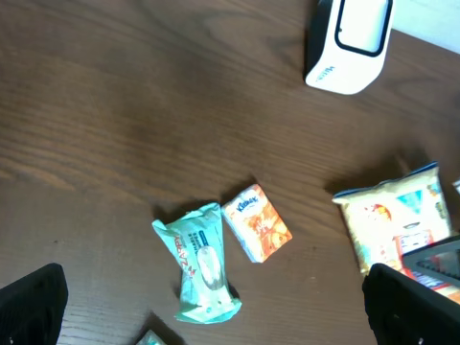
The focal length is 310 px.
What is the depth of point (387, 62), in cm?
48.4
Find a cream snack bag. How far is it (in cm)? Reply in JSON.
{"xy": [396, 215], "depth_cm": 36.9}
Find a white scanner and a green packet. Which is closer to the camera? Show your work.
White scanner: at (349, 32), depth ~ 38.2 cm
Green packet: at (192, 236), depth ~ 31.5 cm
Compare the depths: 31.5 < 38.2
Closer: green packet
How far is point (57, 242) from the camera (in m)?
0.31
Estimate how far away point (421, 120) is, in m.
0.48
